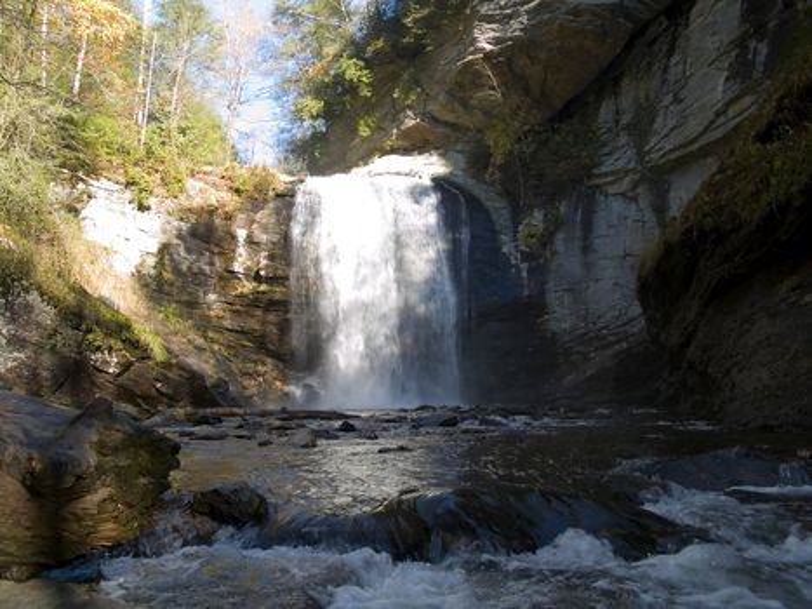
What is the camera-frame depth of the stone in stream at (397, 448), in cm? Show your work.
Edge pixels: (377, 450), (413, 448)
Actual size parallel to the image plane ≈ 36.9 cm
Size in the image = sqrt((413 - 377)^2 + (450 - 448)^2) = 36 px
Focal length ≈ 670 px
Depth = focal length * actual size / size in the image = 670 * 36.9 / 36 = 686.8 cm
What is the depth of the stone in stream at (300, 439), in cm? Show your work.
Edge pixels: (286, 440), (318, 440)
Actual size parallel to the image plane ≈ 35.4 cm
Size in the image = 318 - 286 = 32 px
Depth = focal length * actual size / size in the image = 670 * 35.4 / 32 = 741.2 cm
